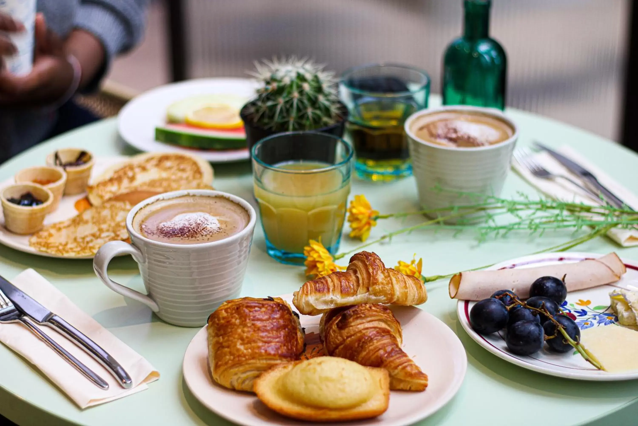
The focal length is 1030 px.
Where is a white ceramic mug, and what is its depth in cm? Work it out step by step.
Position in the image: (182, 267)
Edge pixels: (98, 276), (247, 260)
Size in pixels = √((247 − 98)² + (276 − 260)²) = 150 px
Physical size ≈ 11.6 cm
Distance from the camera = focal length × physical size ÷ size in pixels = 1030 × 11.6 ÷ 150 = 79.7 cm
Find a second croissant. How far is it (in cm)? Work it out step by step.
Position in the image: (360, 287)
Edge pixels: (293, 294), (420, 279)
Size in pixels = √((420 − 293)² + (294 − 279)²) = 128 px
Physical size ≈ 9.5 cm
Distance from the camera = focal length × physical size ÷ size in pixels = 1030 × 9.5 ÷ 128 = 76.4 cm
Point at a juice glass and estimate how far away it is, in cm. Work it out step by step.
Position in the image: (301, 190)
Edge pixels: (296, 263), (305, 131)
Size in pixels = √((305 − 296)² + (263 − 131)²) = 132 px
Physical size ≈ 11.5 cm
Distance from the camera = focal length × physical size ÷ size in pixels = 1030 × 11.5 ÷ 132 = 89.7 cm
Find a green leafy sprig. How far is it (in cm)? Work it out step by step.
Position in the image: (515, 220)
Edge pixels: (337, 256), (635, 215)
Size in pixels = √((635 − 337)² + (256 − 215)²) = 301 px
Physical size ≈ 27.7 cm
Distance from the camera = focal length × physical size ÷ size in pixels = 1030 × 27.7 ÷ 301 = 94.8 cm
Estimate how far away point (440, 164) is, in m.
0.94
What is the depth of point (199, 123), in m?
1.13
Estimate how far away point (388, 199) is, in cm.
102.3
